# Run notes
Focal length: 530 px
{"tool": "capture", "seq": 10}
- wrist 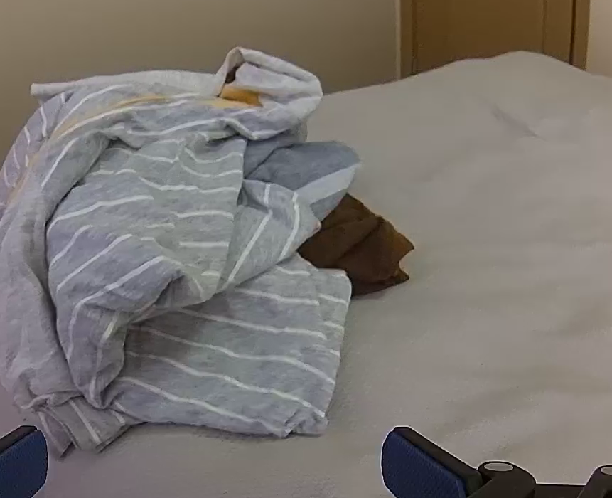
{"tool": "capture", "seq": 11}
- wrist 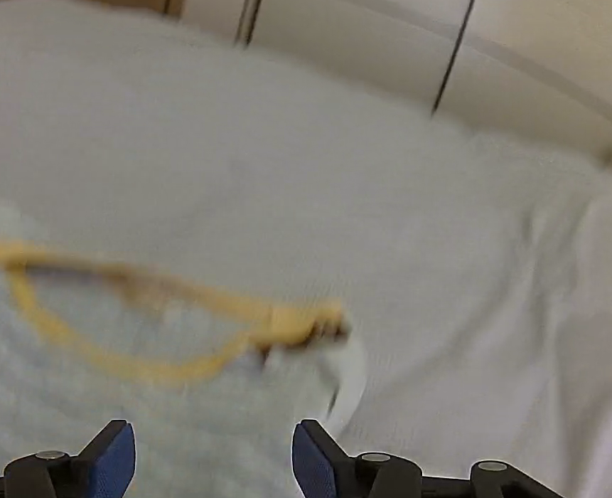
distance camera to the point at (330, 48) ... 178 centimeters
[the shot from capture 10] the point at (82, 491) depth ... 25 centimeters
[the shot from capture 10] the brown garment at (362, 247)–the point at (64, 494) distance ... 25 centimeters
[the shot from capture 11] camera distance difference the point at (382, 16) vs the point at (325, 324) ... 146 centimeters
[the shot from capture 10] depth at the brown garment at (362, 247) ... 37 centimeters
